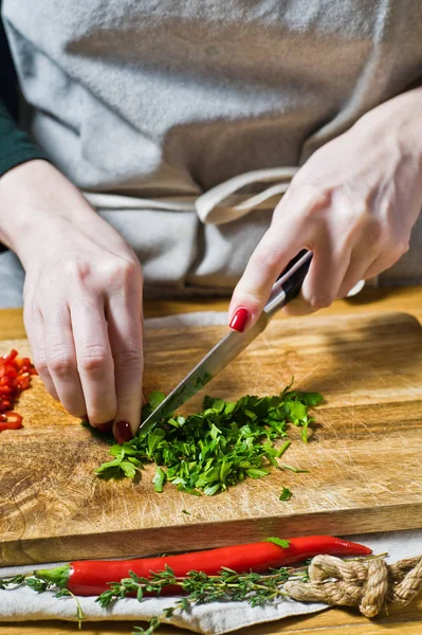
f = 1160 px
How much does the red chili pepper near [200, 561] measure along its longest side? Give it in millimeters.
Somewhere around 163 mm.
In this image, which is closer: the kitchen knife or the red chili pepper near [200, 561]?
I'd say the red chili pepper.
